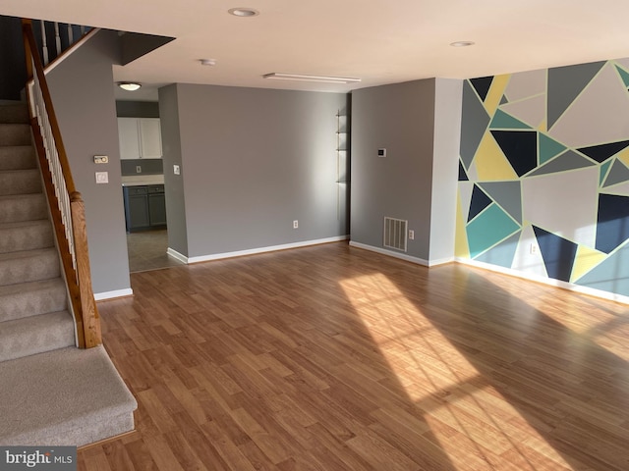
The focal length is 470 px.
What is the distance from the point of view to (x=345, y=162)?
733cm

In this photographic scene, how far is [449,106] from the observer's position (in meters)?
5.70

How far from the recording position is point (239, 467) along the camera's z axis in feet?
7.64

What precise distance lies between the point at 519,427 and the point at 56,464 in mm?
2444

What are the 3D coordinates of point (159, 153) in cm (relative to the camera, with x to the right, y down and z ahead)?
(-278, -147, 841)

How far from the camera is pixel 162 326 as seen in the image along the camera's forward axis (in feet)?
13.5

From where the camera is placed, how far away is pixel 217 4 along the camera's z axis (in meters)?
2.59

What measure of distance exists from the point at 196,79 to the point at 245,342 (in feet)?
10.9

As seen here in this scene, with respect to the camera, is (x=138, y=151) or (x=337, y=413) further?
(x=138, y=151)

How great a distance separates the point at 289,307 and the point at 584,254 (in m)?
3.07

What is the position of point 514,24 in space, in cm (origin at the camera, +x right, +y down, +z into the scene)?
(127, -135, 298)

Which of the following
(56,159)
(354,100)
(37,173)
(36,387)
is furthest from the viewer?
(354,100)

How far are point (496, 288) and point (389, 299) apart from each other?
1251 mm

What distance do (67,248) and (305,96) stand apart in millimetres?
4401

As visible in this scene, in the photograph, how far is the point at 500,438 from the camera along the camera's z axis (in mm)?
2557

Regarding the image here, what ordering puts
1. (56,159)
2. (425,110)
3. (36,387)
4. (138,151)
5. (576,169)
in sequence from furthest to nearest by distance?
(138,151) → (425,110) → (576,169) → (56,159) → (36,387)

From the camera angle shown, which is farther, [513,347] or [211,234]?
[211,234]

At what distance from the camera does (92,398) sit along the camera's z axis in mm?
2541

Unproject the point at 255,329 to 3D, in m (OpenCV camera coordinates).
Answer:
(-0.51, 0.81, 4.05)

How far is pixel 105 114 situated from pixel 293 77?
6.68 ft

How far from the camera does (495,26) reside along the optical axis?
3023 millimetres

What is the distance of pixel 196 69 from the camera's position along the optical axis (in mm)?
4727

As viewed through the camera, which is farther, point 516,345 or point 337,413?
point 516,345
